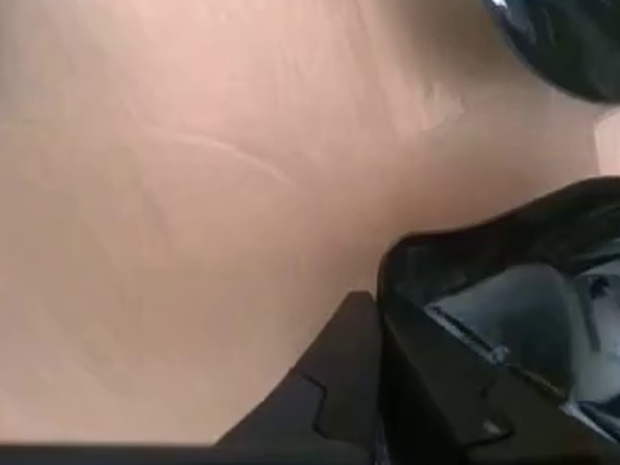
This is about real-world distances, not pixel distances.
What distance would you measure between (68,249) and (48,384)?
25 mm

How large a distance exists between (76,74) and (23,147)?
0.048 feet

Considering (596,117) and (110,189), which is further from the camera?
(596,117)

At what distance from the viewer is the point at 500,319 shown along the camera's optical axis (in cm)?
11.3

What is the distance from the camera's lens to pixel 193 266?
0.114 meters

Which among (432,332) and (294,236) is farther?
(294,236)

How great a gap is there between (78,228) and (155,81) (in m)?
0.028

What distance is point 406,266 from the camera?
11.8 centimetres

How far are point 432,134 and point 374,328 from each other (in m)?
0.053

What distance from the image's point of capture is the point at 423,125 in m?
0.124

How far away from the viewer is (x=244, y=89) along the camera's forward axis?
0.110 metres

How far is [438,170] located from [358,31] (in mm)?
33

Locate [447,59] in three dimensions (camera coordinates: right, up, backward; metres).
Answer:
(0.028, 0.035, -0.122)

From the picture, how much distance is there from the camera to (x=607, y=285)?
120mm

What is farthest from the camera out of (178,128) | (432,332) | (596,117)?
(596,117)

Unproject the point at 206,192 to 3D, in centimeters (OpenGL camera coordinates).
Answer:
(-1.9, 0.7, -11.2)

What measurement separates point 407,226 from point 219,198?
1.60 inches

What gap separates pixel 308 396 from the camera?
0.220ft

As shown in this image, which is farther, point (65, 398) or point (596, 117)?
point (596, 117)

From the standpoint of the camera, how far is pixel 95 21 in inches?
3.90

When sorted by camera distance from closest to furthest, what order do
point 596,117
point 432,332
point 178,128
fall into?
point 432,332, point 178,128, point 596,117

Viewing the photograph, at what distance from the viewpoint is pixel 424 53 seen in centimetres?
12.0

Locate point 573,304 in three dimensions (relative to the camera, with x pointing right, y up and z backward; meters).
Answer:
(0.051, -0.014, -0.117)
